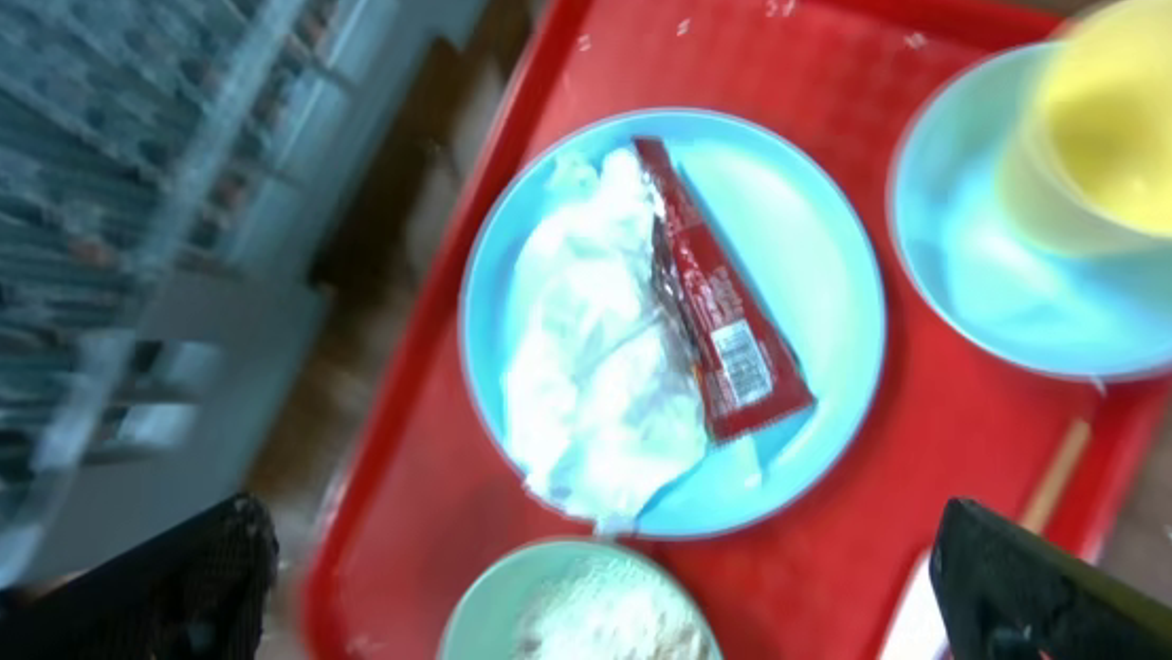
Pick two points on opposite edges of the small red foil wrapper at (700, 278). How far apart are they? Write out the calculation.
Real size ≈ 14.0 cm
Edge pixels: (639, 139), (764, 423)
Size in the image = √((764 - 639)² + (423 - 139)²) = 310 px
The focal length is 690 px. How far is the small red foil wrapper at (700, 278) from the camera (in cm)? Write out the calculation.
Depth = focal length · real size / size in the image = 690 · 14.0 / 310 = 31.2 cm
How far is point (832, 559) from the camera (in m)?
0.29
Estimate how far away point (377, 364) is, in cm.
36.8
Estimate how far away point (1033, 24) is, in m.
0.30
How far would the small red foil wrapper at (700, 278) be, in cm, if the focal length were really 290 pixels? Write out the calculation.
Depth = focal length · real size / size in the image = 290 · 14.0 / 310 = 13.1 cm
